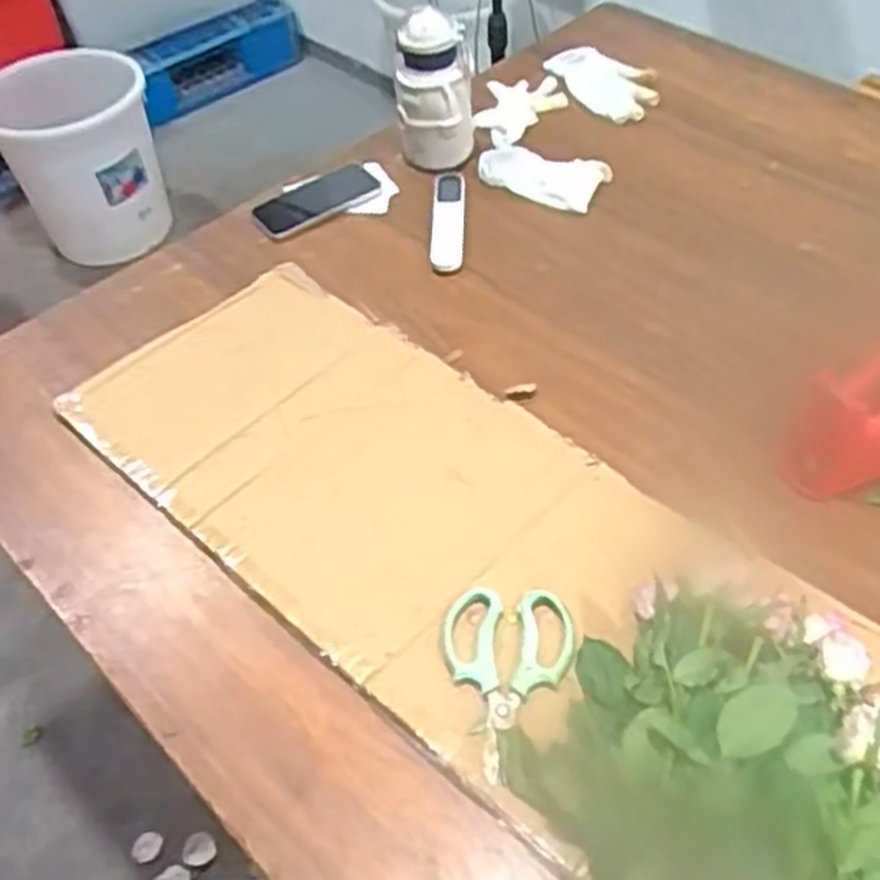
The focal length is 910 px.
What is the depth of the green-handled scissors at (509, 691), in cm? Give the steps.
Edges: (493, 589), (493, 784)
Real span parallel to the image plane ≈ 14.9 cm
Span in pixels = 784 - 589 = 195 px
Distance = focal length · real span / span in pixels = 910 · 14.9 / 195 = 69.5 cm
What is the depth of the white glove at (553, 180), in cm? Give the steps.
Edges: (478, 157), (610, 182)
Real span parallel to the image plane ≈ 18.4 cm
Span in pixels = √((610 - 478)² + (182 - 157)²) = 134 px
Distance = focal length · real span / span in pixels = 910 · 18.4 / 134 = 125.0 cm
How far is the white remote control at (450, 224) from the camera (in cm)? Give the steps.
Edges: (449, 172), (445, 276)
Real span parallel to the image plane ≈ 13.1 cm
Span in pixels = √((449 - 445)² + (276 - 172)²) = 104 px
Distance = focal length · real span / span in pixels = 910 · 13.1 / 104 = 114.6 cm
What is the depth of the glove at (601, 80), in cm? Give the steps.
Edges: (544, 61), (654, 106)
Real span parallel to the image plane ≈ 19.7 cm
Span in pixels = √((654 - 544)² + (106 - 61)²) = 119 px
Distance = focal length · real span / span in pixels = 910 · 19.7 / 119 = 150.6 cm
